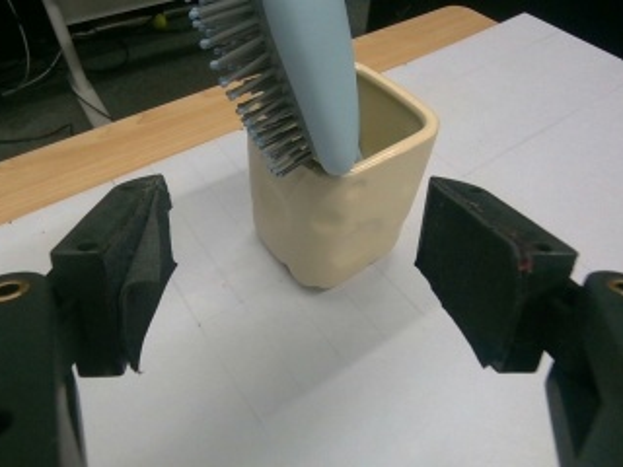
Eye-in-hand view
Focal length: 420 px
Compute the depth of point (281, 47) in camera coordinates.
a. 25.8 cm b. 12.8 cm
b. 12.8 cm
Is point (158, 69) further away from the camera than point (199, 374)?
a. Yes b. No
a. Yes
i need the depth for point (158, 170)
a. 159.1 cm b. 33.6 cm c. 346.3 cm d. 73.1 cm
b. 33.6 cm
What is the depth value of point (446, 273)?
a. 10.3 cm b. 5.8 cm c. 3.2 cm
a. 10.3 cm
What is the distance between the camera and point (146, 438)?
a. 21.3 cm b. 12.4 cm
a. 21.3 cm
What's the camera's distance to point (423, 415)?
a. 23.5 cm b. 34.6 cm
a. 23.5 cm
